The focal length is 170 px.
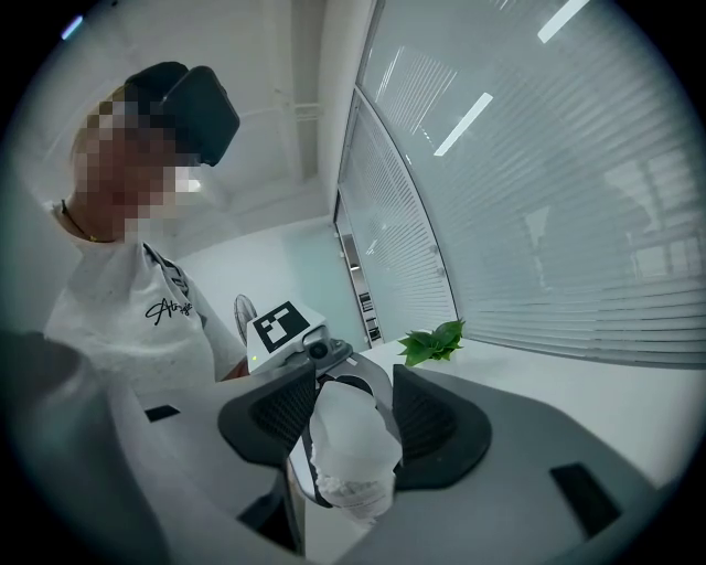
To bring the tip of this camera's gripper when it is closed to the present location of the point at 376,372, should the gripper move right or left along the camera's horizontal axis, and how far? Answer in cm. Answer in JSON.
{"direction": "right", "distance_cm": 2.6}

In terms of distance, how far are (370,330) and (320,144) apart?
2808mm

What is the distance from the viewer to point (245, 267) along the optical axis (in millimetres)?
2281

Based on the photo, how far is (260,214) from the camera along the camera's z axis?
2.421 metres

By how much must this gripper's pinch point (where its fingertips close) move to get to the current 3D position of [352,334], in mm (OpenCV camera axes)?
(-39, 699, 2282)

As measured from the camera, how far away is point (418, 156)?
0.532 m

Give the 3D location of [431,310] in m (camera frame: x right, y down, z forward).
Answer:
(0.362, 0.128, 0.748)

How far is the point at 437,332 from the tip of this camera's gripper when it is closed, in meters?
0.341

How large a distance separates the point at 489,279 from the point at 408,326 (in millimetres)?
667

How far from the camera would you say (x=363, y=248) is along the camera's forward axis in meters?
1.496

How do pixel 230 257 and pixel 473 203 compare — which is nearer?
pixel 473 203

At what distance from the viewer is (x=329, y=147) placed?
156.0 cm

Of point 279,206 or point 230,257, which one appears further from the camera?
point 279,206

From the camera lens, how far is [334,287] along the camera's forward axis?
2.433 metres

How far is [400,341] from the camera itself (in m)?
0.411

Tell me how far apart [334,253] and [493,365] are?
236.6 cm

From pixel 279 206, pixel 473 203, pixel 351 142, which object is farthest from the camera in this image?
pixel 279 206

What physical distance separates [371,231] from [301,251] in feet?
5.019

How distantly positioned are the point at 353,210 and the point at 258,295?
182.7cm

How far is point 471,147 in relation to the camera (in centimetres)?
32.9

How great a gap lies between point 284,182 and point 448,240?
304.7 centimetres

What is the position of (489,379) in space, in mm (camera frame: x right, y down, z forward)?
(322, 230, 306)

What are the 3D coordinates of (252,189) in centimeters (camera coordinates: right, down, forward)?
(-183.0, -167.1, 244.8)

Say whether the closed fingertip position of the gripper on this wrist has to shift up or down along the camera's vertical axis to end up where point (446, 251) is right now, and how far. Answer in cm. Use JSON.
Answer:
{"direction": "up", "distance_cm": 17.4}

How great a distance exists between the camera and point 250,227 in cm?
236.7

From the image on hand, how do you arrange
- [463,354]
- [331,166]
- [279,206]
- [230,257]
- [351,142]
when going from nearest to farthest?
1. [463,354]
2. [351,142]
3. [331,166]
4. [230,257]
5. [279,206]

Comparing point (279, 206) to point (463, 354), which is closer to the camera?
point (463, 354)
